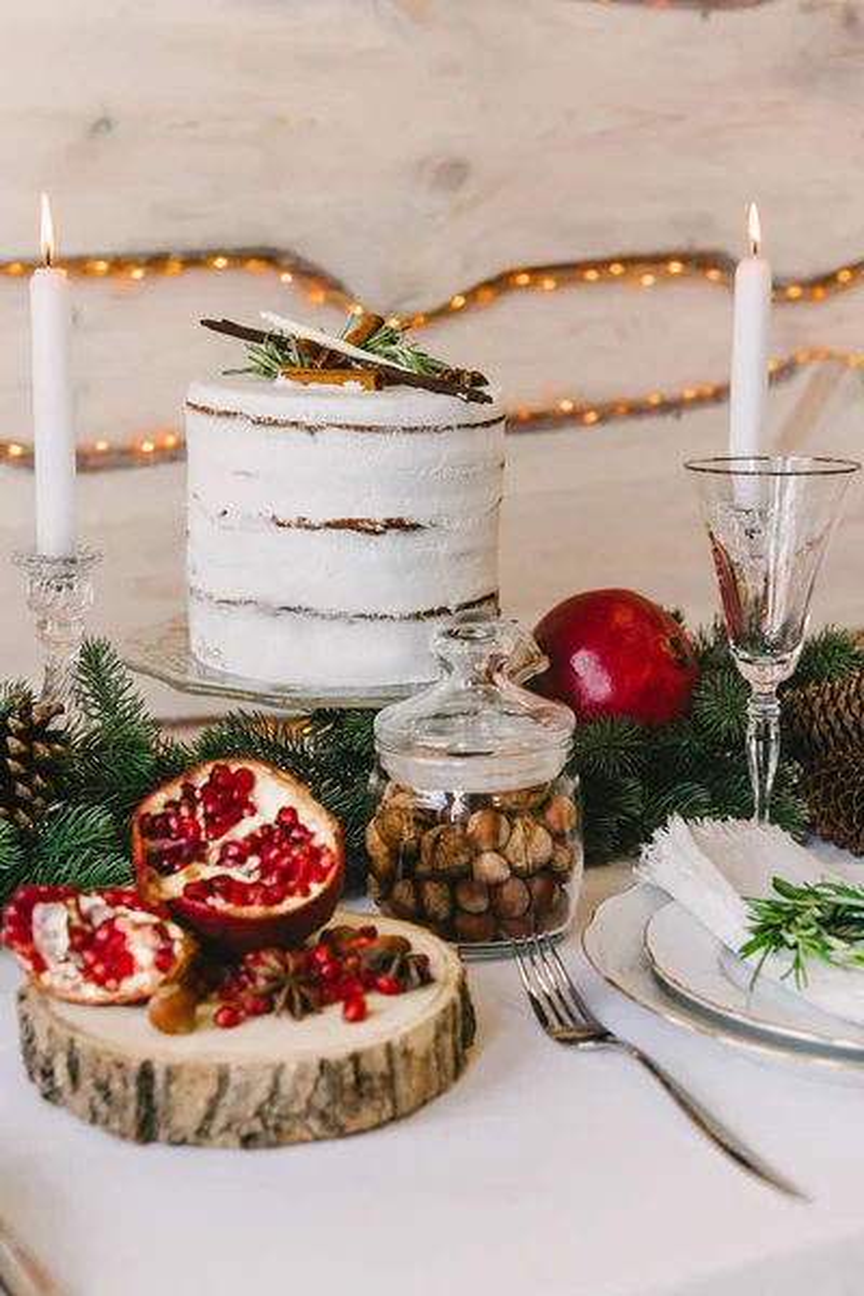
<question>Let me know the depth of the cake stand at (214, 683). Tell me briefly.</question>
<answer>About 134.4 centimetres from the camera.</answer>
<question>Estimate the depth separation of the glass jar with nuts at (476, 800) relative to the wooden log slice at (255, 1063). Tell me briefly.</question>
<answer>17.1 centimetres farther.</answer>
<question>Report the depth value at the white naked cake at (335, 528). Tell me briefly.</question>
<answer>Estimated at 133.4 centimetres.</answer>
<question>Which one's nearer, the white taper candle at (52, 402) or the fork at (592, 1033)? Tell me briefly.</question>
<answer>The fork sits closer.</answer>
<question>Find the depth of the point at (517, 1003). Tell me briefly.</question>
<answer>116.5 centimetres or so.</answer>
<question>i need the depth for the point at (27, 113)
Tell me briefly.</question>
<answer>About 179.1 centimetres.</answer>
<question>Find the distance between the point at (368, 968) and the camera. Tell me briefly.</question>
<answer>109.0 centimetres.</answer>
